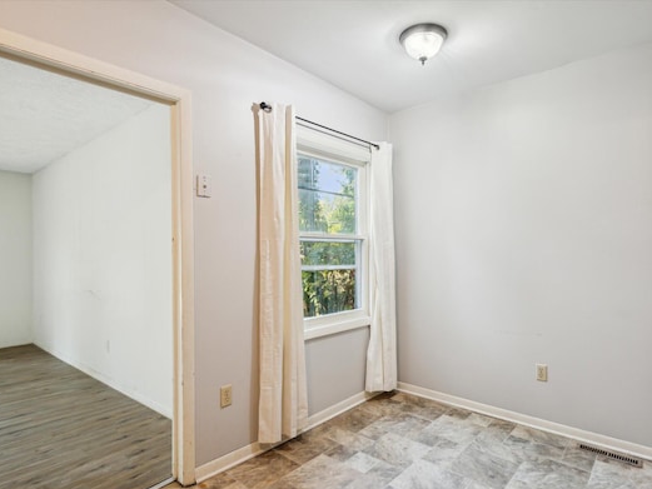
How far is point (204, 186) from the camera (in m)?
2.059
